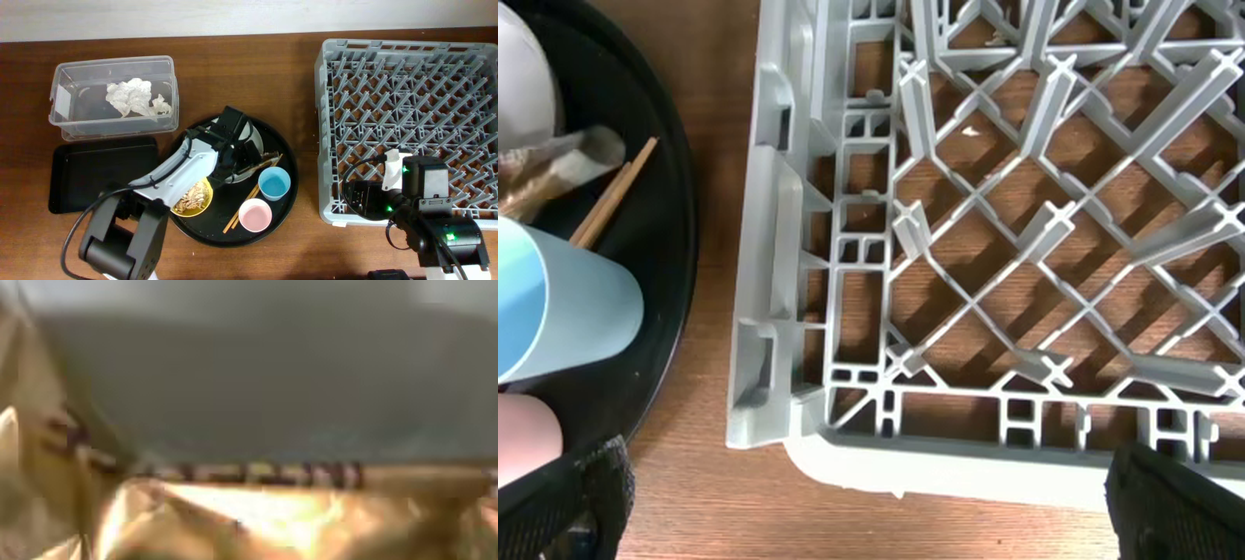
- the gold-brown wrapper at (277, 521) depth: 98 mm.
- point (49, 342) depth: 92 mm.
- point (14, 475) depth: 92 mm.
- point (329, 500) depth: 97 mm.
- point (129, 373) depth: 99 mm.
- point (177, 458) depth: 109 mm.
